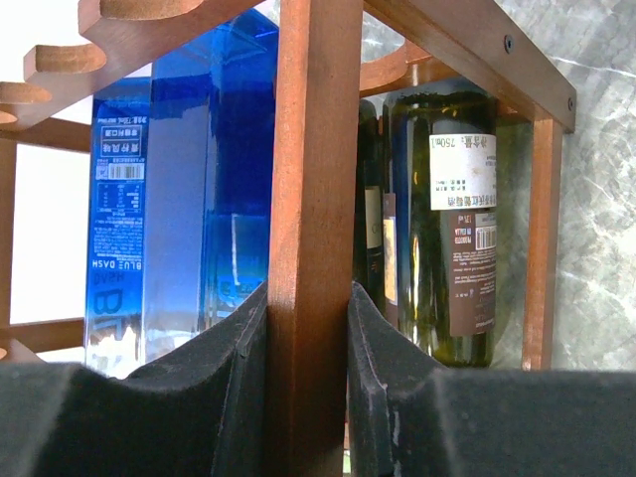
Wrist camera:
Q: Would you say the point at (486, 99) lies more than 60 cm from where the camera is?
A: No
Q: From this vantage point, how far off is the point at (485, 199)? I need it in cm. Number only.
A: 26
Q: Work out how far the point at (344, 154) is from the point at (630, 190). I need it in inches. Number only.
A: 9
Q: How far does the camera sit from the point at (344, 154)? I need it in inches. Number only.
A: 5
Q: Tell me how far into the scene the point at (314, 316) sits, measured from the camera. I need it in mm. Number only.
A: 115
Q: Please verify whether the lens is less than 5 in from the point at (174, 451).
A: Yes
